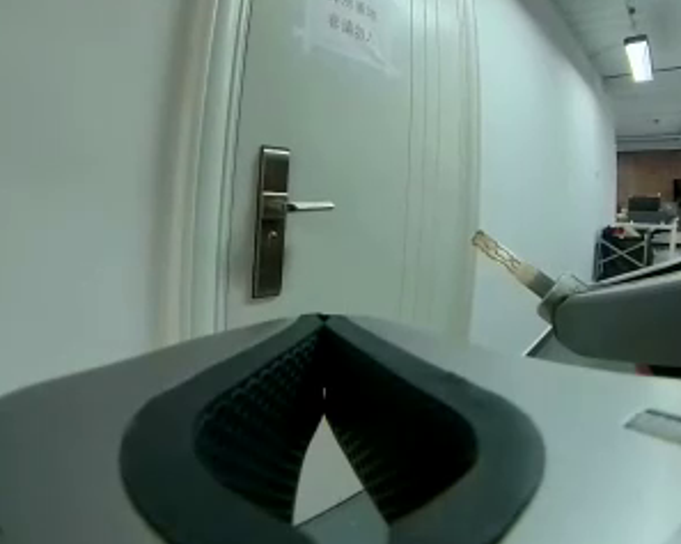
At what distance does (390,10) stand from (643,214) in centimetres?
476.9

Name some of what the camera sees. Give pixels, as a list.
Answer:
- key (510, 258)

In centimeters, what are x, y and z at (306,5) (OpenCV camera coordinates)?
(-7.8, -61.2, 64.1)

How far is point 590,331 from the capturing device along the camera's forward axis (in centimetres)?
12.7

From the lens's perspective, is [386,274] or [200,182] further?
[386,274]

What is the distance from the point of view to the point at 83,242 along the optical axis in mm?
504

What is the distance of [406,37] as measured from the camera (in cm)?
88.4

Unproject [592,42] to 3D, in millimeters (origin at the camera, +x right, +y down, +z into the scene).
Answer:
(2446, -1922, 2350)

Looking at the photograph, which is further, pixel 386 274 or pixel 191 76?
pixel 386 274

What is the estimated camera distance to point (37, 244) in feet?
1.49

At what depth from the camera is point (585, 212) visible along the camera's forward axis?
9.147 ft

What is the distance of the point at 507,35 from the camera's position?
134.5 cm

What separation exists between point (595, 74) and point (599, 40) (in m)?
0.66

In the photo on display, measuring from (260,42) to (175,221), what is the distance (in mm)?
414

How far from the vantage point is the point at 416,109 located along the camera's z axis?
971mm

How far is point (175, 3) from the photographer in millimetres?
462

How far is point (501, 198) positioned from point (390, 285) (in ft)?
2.56

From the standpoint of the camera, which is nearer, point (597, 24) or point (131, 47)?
point (131, 47)
